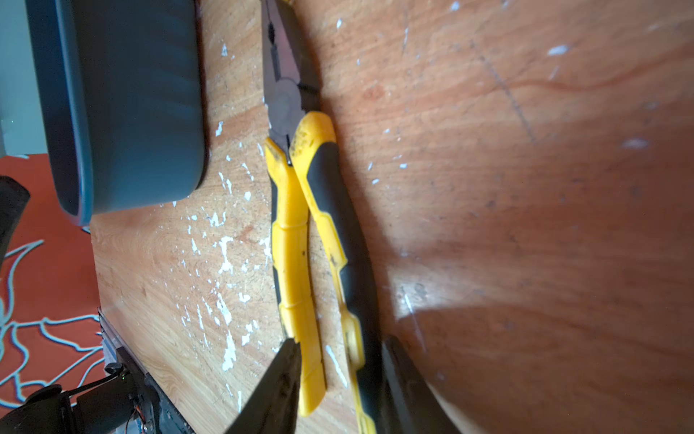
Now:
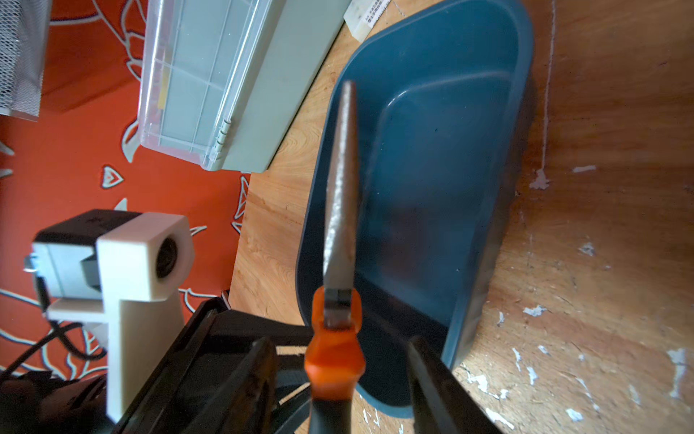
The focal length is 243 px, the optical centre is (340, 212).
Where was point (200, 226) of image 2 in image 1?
[34, 242]
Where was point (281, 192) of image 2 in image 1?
hidden
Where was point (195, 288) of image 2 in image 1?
[53, 315]
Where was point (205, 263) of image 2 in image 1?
[57, 282]
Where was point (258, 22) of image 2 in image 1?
out of view
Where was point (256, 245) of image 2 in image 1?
[102, 234]
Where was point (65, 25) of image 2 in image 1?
out of view
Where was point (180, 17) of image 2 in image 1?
out of view
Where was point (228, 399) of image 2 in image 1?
on the gripper
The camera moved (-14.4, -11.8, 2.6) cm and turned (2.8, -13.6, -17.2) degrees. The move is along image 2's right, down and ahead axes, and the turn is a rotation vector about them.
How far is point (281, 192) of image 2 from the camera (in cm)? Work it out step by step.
In image 1: hidden, so can't triangulate
Depth by eye: about 45.6 cm
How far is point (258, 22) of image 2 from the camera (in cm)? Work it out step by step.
In image 1: out of view, so can't triangulate
Depth by eye: about 30.3 cm
